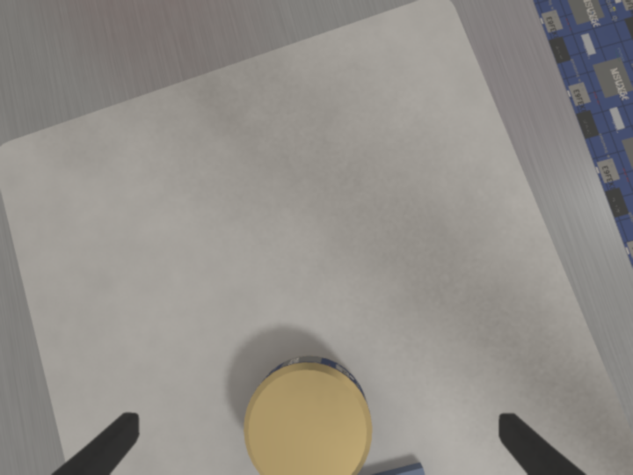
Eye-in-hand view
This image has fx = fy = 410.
<question>Of the point at column 432, row 237 and the can seen at column 308, row 420, which has the smaller depth?
[A] the can seen at column 308, row 420
[B] the point at column 432, row 237</question>
<answer>[A] the can seen at column 308, row 420</answer>
<question>Find the distance between the point at column 166, row 448 and the camera.
[A] 62.8 cm
[B] 30.2 cm
[C] 7.0 cm
[D] 14.6 cm</question>
<answer>[B] 30.2 cm</answer>
<question>What's the distance to the point at column 191, row 149 from the camera position?
[A] 32.9 cm
[B] 48.7 cm</question>
<answer>[A] 32.9 cm</answer>
<question>Looking at this photo, what's the depth of the point at column 196, row 233?
[A] 17.8 cm
[B] 32.0 cm
[C] 57.7 cm</question>
<answer>[B] 32.0 cm</answer>
<question>What's the distance from my viewpoint to the point at column 428, row 374?
[A] 30.0 cm
[B] 20.1 cm
[C] 44.7 cm</question>
<answer>[A] 30.0 cm</answer>
<question>Say how far the can seen at column 308, row 420 is from the point at column 428, row 374.
[A] 9.6 cm
[B] 45.3 cm
[C] 98.4 cm
[D] 20.8 cm</question>
<answer>[A] 9.6 cm</answer>
<question>What's the 3D distance the point at column 432, row 237 to the point at column 196, row 233?
[A] 18.3 cm
[B] 10.0 cm
[C] 5.5 cm</question>
<answer>[A] 18.3 cm</answer>
<question>What's the distance from my viewpoint to the point at column 47, row 32?
[A] 16.9 cm
[B] 34.8 cm</question>
<answer>[B] 34.8 cm</answer>
